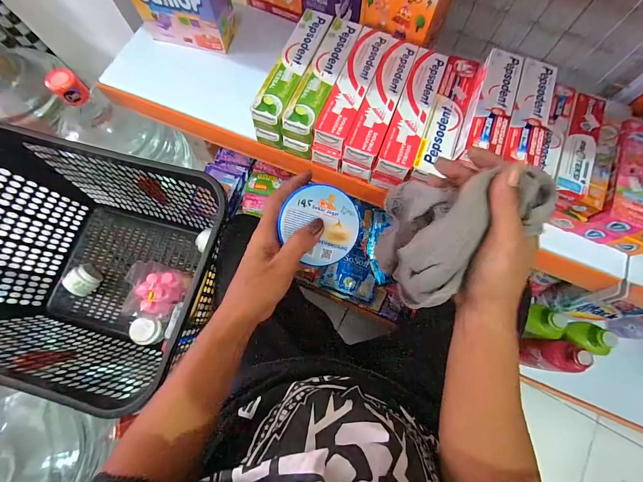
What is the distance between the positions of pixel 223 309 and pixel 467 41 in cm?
61.2

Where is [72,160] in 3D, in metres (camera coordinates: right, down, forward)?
(-0.581, -0.187, 0.699)

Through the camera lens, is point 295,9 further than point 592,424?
No

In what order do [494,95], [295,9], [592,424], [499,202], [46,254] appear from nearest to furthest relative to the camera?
1. [499,202]
2. [494,95]
3. [295,9]
4. [46,254]
5. [592,424]

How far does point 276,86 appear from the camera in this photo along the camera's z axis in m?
0.418

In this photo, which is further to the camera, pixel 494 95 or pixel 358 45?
pixel 358 45

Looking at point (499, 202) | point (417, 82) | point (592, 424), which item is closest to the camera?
point (499, 202)

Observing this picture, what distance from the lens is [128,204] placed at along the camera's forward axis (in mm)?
807

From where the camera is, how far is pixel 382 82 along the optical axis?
16.62 inches

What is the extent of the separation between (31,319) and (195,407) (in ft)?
2.474

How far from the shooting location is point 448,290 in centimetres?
24.3

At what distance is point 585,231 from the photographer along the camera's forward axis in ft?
1.378

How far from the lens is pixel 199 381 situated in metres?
0.265

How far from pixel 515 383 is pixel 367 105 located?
0.359m

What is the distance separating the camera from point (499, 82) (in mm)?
382

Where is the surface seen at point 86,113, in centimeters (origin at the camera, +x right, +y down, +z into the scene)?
(-56.0, -30.4, 71.4)

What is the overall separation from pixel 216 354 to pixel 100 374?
1.599 ft

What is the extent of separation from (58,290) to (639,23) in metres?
1.279

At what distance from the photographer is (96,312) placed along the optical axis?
784 mm

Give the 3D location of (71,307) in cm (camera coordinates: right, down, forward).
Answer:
(-65.3, 17.3, 78.1)

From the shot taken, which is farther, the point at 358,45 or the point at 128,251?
the point at 128,251

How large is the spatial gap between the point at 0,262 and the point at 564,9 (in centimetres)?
118.9

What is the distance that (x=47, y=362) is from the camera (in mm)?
564
